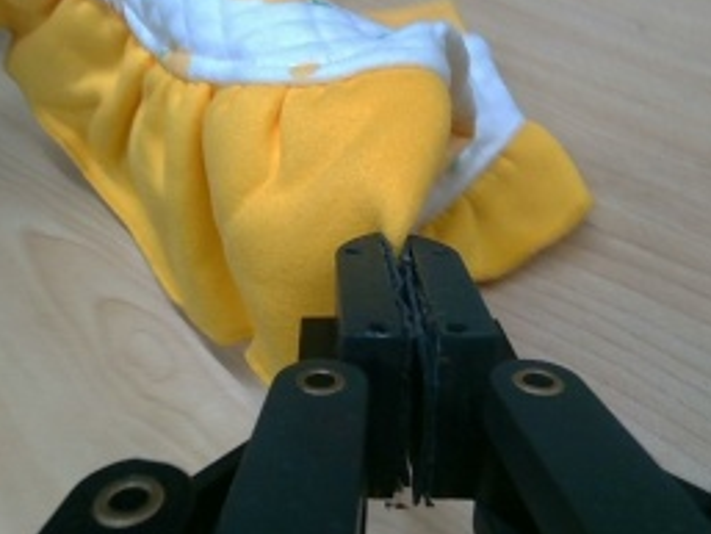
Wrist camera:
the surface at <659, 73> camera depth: 22 centimeters.
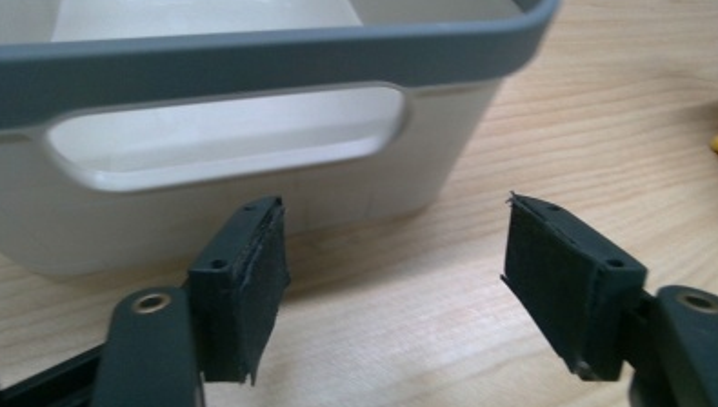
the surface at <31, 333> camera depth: 13 centimeters.
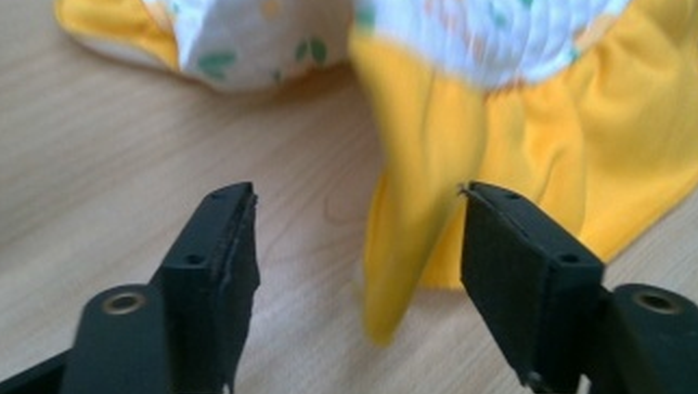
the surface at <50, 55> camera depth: 19 centimeters.
